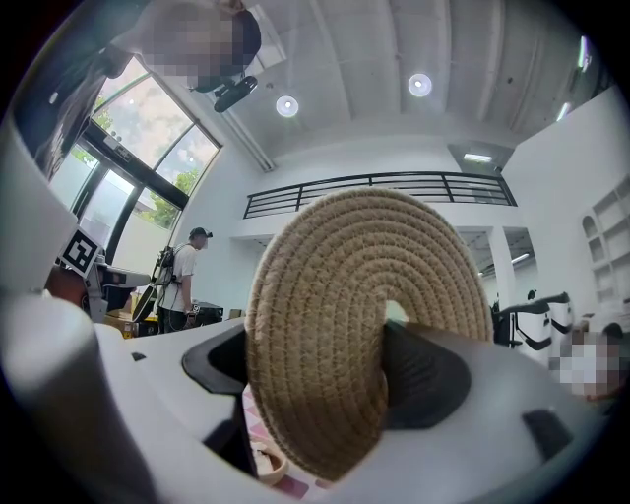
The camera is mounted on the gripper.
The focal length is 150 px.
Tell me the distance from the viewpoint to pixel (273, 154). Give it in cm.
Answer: Around 416.0 cm
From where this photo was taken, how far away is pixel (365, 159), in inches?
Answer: Around 123.0 in
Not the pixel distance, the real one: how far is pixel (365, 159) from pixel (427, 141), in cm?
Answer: Around 178.5 cm
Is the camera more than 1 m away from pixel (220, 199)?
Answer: Yes
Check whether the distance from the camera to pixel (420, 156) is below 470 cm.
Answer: Yes
